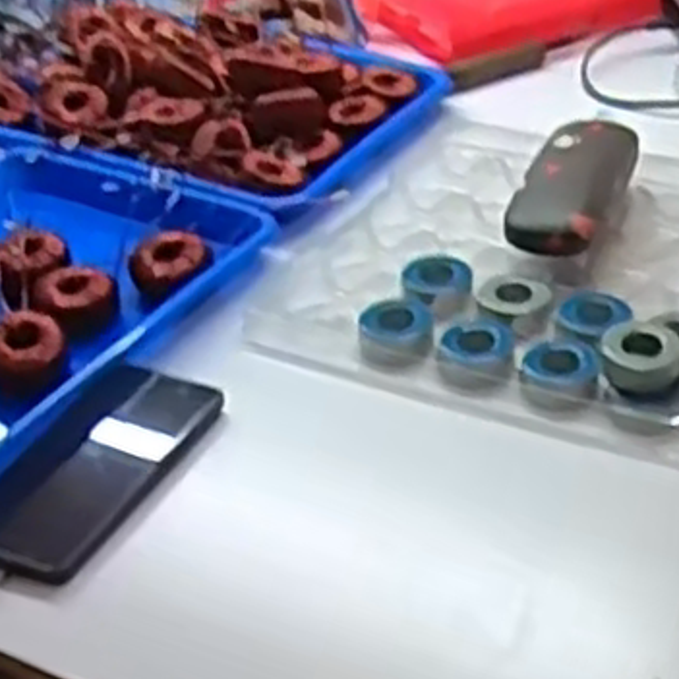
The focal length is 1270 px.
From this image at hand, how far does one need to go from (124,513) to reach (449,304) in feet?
0.821

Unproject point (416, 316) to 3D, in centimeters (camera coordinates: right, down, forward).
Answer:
(4.8, -1.4, 79.3)

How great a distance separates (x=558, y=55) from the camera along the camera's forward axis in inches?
43.36

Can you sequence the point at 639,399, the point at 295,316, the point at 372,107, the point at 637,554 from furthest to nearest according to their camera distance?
the point at 372,107, the point at 295,316, the point at 639,399, the point at 637,554

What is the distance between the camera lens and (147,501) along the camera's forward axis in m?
0.684

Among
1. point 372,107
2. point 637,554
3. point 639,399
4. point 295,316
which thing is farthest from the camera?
point 372,107

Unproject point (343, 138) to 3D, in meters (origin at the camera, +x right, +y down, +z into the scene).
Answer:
(0.004, -0.145, 0.965)

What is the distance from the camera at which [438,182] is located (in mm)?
939

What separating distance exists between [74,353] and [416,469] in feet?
0.800

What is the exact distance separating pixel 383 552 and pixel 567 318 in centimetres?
22.1

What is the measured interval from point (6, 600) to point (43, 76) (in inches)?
20.71

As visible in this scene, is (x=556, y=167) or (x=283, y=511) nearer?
(x=283, y=511)

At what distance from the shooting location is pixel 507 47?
110.6 cm

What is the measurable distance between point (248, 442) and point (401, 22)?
22.98 inches

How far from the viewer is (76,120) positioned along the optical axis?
0.975 m

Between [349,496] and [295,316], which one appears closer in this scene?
[349,496]

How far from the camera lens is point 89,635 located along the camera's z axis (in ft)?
1.988

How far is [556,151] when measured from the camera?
33.87 inches

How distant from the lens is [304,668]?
58.9 cm

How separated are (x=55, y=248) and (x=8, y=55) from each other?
29.7cm

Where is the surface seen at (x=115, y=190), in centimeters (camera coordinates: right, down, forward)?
(-14.6, -9.5, 87.5)

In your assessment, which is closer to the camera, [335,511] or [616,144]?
[335,511]

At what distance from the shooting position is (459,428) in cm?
71.8
